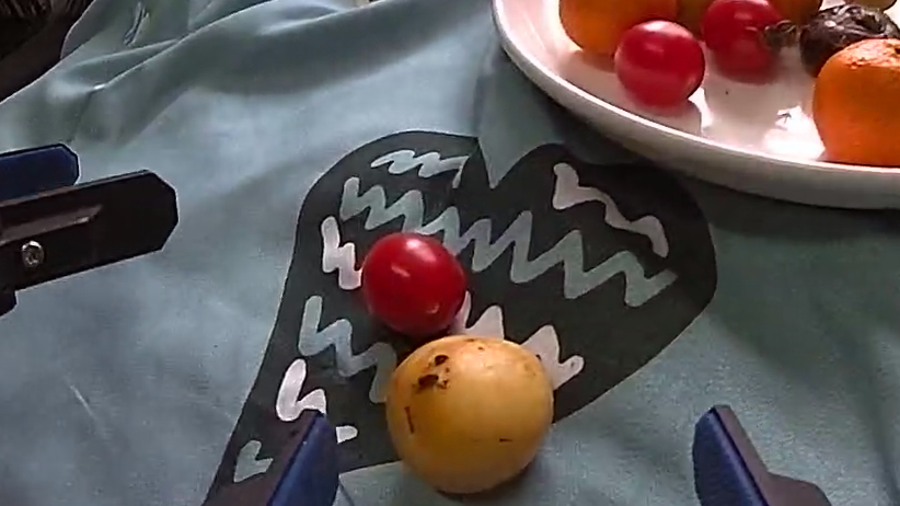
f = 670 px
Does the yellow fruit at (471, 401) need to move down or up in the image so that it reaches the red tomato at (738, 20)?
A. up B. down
A

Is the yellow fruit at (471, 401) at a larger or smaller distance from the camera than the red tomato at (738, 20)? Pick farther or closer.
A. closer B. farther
A

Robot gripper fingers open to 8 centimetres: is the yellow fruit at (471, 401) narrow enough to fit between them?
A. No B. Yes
B

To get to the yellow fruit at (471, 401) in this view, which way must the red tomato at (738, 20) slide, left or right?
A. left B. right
A

